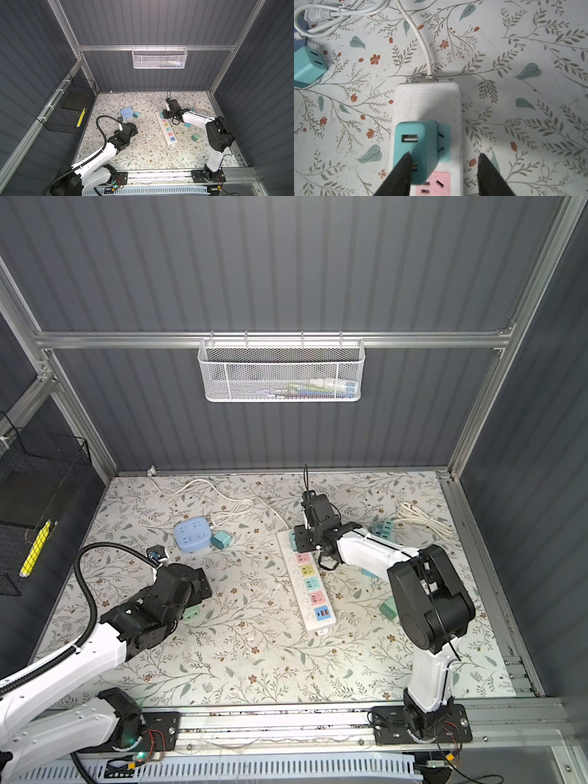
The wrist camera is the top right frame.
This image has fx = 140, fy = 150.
[request] Tell me the sideways distance I'd have to cover to line up with the teal plug @ (x=415, y=149).
Options: right: 2.0 cm | left: 2.0 cm
[reply] left: 2.0 cm
[request] Which way to the white power strip @ (x=426, y=101) from the tool tip, left or right?
Options: left | right
[reply] left
[request] With 5 cm more along my pointing direction, would I still be short of the white power strip @ (x=426, y=101)?
Options: Yes | No
[reply] Yes
[request] Vertically, in the tool's frame, how far is it from the tool tip's line to the white power strip @ (x=426, y=101)?
[reply] up: 0.2 cm
[request] How far forward must the end effector still travel before its fingertips draw even with the teal plug @ (x=415, y=149)?
[reply] 0.6 cm
[request] From the wrist camera's point of view, how high or low is the teal plug @ (x=415, y=149) relative to the gripper's aim?
[reply] up: 0.4 cm
